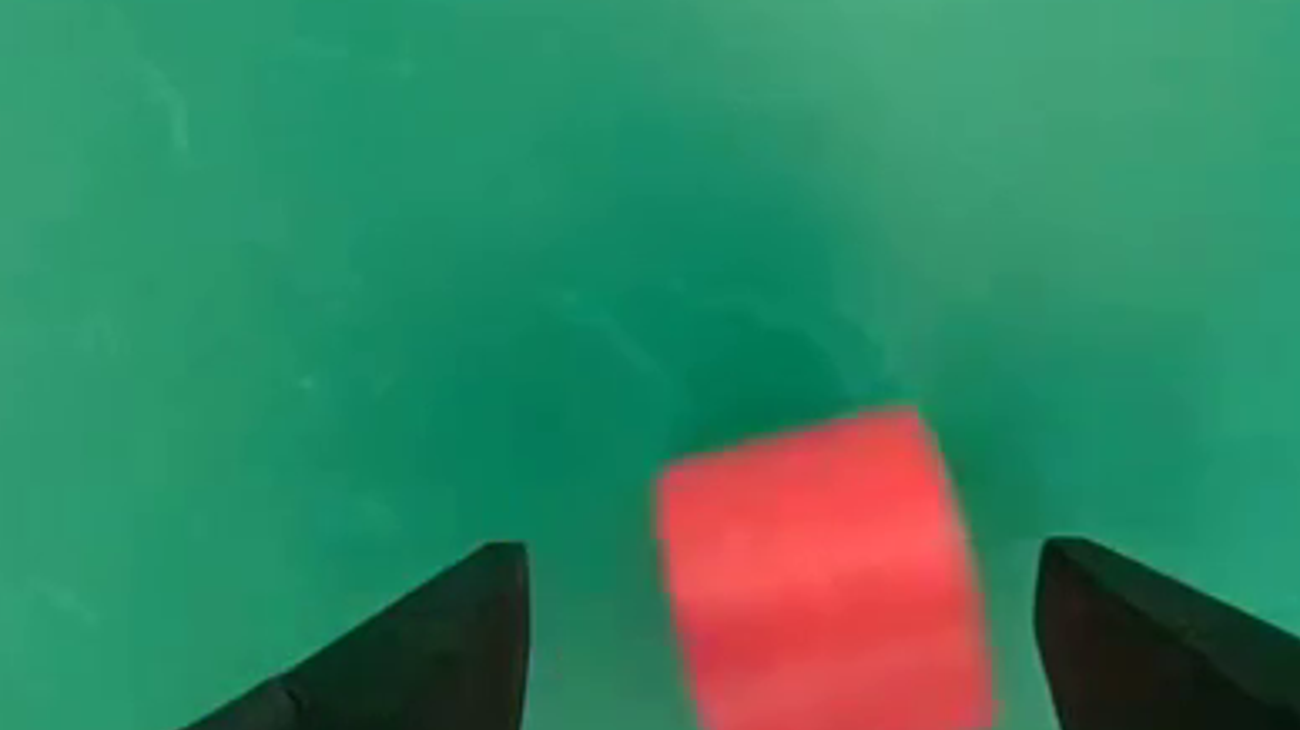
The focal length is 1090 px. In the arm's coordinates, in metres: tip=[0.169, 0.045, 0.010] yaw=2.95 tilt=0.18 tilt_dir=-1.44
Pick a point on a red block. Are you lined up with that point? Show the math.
Red block: pixel (822, 594)
Going straight down, the gripper lands at: (780, 581)
Gap right in the picture ≈ 0.003 m
Gap up in the picture ≈ 0.007 m
Picture right, in the arm's axes = (cos(yaw), sin(yaw)) = (cos(2.95), sin(2.95)) = (-0.982, 0.190)
Picture up, in the arm's axes = (-sin(yaw), cos(yaw)) = (-0.190, -0.982)
Move = gap right * picture right + gap up * picture up = 0.003 * (-0.982, 0.190) + 0.007 * (-0.190, -0.982) = (-0.004, -0.006) m
New position = tip + move = (0.169, 0.045) + (-0.004, -0.006) = (0.165, 0.039) m
Length of the move = sqrt((-0.004)^2 + (-0.006)^2) = 0.007 m
Lined up (within 0.02 m)? 0.007 < 0.02, so yes
